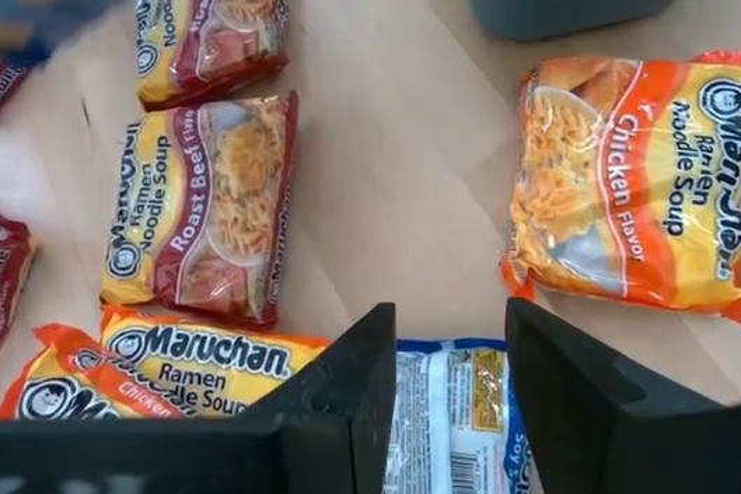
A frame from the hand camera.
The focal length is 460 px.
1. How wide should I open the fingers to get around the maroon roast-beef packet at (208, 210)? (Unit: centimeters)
Looks like 9.9 cm.
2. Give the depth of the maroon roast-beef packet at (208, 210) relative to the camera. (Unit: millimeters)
Maybe 247 mm.
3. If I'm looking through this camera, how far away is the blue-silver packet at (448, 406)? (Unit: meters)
About 0.201 m from the camera.
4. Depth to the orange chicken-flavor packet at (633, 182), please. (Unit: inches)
Its depth is about 8.0 in.
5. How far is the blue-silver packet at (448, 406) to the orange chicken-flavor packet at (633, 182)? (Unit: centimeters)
Close to 13.0 cm.
